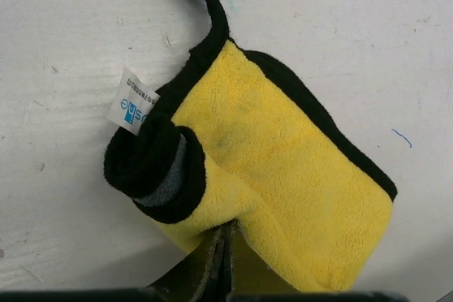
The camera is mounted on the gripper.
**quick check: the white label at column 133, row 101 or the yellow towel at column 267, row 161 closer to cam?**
white label

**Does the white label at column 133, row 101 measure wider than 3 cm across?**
no

